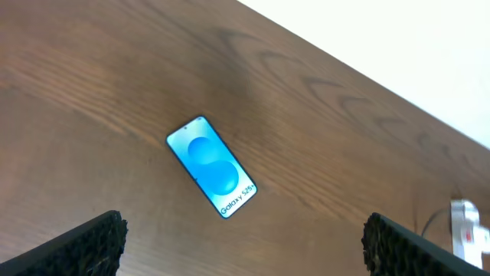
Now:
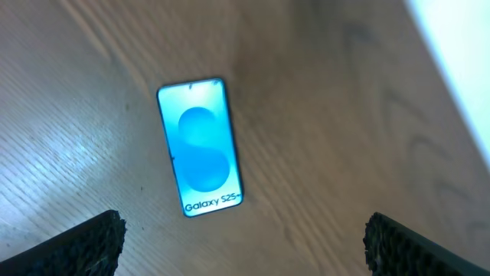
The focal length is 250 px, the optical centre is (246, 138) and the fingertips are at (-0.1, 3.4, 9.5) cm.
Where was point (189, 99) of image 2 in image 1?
[188, 135]
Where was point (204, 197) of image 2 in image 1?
[230, 198]
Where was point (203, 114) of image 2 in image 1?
[201, 141]
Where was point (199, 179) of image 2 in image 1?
[220, 185]
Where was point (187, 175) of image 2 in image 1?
[211, 186]
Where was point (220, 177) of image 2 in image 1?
[233, 178]
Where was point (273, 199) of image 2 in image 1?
[278, 180]
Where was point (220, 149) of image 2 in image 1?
[224, 159]
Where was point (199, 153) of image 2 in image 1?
[211, 168]
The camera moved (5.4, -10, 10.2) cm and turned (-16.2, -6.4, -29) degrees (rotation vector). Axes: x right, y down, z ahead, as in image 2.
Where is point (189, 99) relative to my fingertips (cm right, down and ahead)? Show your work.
Match in image 1: (188, 135)
Lens distortion: small
With the camera's turn undone = (188, 135) rotated by (16.2, 6.4, 29) degrees = (240, 43)
Parallax in y = 43 - 99 = -56 px
Pixels from centre = 43 - 138 = -95 px
Depth = (focal length * move down - pixels from centre * move ahead) / parallax = (250 * (-10) - (-95) * 10.2) / (-56) = (-2500 - (-969)) / (-56) = -1531 / (-56) = 27.3 cm
Right of the camera = (x - centre x) * depth / focal length = (189 - 246) * 27.3 / 250 = -6.2 cm
Down from the camera = (y - centre y) * depth / focal length = (99 - 138) * 27.3 / 250 = -4.3 cm
Offset = (right, down, depth) - fingertips = (-6.2, -4.3, 27.3) - (-0.1, 3.4, 9.5) = (-6.1, -7.7, 17.8) cm
Between the fingers? no
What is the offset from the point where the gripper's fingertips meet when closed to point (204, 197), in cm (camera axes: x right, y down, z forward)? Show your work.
Match in image 1: (230, 198)
Lens distortion: small
With the camera's turn undone = (230, 198) rotated by (16.2, 6.4, 29) degrees = (248, 121)
Parallax in y = 121 - 197 = -76 px
Pixels from centre = 121 - 138 = -17 px
Depth = (focal length * move down - pixels from centre * move ahead) / parallax = (250 * (-10) - (-17) * 10.2) / (-76) = (-2500 - (-173.4)) / (-76) = -2326.6 / (-76) = 30.6 cm
Right of the camera: about -5.3 cm
Down from the camera: about 7.3 cm
Offset = (right, down, depth) - fingertips = (-5.3, 7.3, 30.6) - (-0.1, 3.4, 9.5) = (-5.2, 3.9, 21.1) cm
Between the fingers? no
